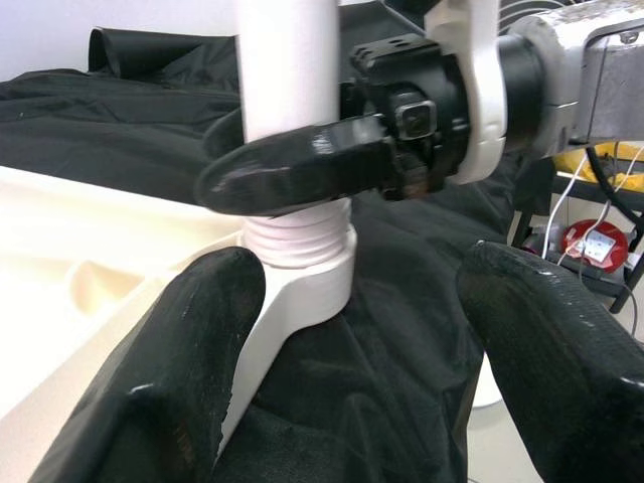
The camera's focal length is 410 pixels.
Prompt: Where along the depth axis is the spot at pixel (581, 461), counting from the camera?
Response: 6.2 cm.

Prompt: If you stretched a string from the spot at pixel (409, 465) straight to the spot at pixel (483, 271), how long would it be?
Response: 10.3 cm.

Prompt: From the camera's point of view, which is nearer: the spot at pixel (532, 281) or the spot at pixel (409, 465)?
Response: The spot at pixel (532, 281).

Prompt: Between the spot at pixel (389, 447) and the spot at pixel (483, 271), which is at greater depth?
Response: The spot at pixel (389, 447).

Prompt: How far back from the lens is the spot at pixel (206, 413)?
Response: 6.4 cm.

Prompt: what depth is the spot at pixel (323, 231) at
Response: 17.2 cm.

